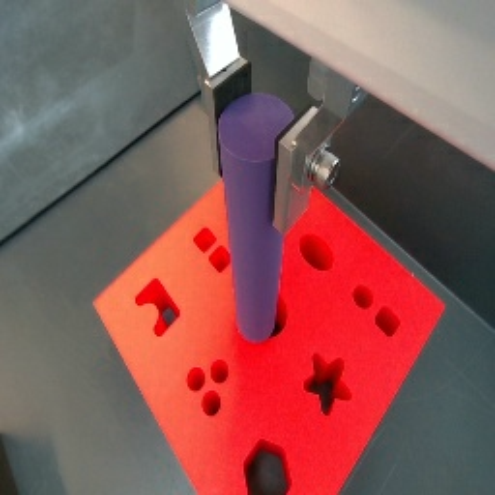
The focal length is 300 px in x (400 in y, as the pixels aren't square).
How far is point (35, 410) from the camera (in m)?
0.29
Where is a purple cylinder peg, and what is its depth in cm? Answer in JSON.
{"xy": [250, 128], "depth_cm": 12.4}
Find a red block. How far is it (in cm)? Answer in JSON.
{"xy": [352, 323], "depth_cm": 25.9}
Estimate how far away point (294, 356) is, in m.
0.25
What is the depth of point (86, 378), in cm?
30.0
